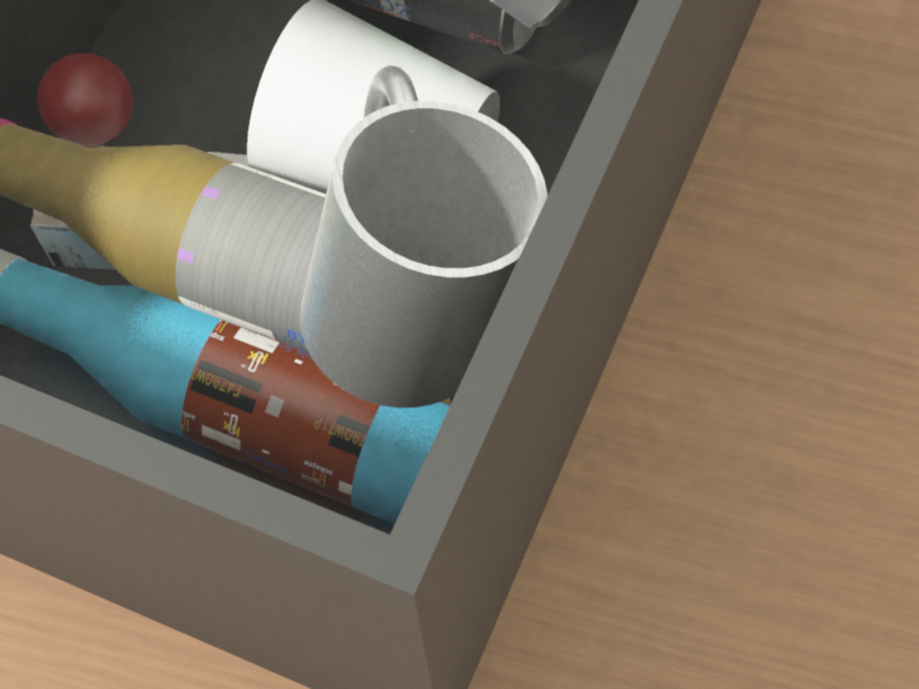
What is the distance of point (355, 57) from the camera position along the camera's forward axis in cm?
60.8

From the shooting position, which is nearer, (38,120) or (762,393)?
(762,393)

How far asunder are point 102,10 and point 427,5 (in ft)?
0.53

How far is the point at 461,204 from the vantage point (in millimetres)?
535

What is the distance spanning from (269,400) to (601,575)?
154mm

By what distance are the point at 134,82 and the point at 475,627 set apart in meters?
0.33

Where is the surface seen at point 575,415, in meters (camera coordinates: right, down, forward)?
(0.047, 0.029, 0.632)

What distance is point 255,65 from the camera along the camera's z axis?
741mm

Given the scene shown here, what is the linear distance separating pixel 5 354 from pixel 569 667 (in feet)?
0.92

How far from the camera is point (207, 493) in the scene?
1.386ft

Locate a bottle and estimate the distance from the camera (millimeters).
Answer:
(225,387), 610 millimeters

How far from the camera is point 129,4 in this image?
0.76 m

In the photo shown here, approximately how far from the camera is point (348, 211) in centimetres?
47.0

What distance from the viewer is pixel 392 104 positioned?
0.51 m

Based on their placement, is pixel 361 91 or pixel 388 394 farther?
pixel 361 91

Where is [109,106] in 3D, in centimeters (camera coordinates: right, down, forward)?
(-14.8, -10.1, 66.0)

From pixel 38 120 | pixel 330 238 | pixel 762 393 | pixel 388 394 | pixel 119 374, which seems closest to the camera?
pixel 330 238

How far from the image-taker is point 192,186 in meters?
0.59
